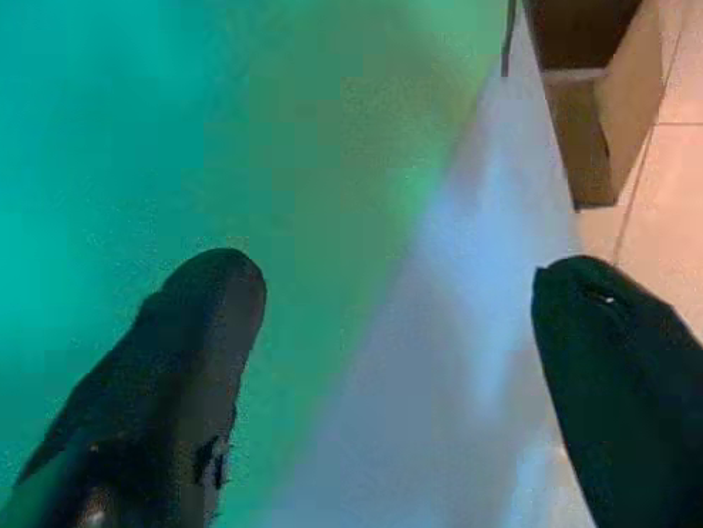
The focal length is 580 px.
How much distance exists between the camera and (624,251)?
1.032 metres

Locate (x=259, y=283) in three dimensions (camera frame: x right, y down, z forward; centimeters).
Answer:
(-1.7, 0.4, 10.6)

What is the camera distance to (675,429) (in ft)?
0.210

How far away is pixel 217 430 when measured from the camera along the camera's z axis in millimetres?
74

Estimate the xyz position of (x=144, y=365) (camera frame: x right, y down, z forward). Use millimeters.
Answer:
(-24, 12, 67)

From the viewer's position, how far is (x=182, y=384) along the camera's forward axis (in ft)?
0.213

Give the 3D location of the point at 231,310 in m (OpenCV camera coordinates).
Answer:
(-0.018, 0.007, 0.086)

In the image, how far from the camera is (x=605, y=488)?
2.98 inches

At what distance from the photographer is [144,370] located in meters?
0.067

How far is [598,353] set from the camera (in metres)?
0.077

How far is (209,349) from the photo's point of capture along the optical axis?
7.3 cm

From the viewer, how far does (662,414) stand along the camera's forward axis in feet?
0.214
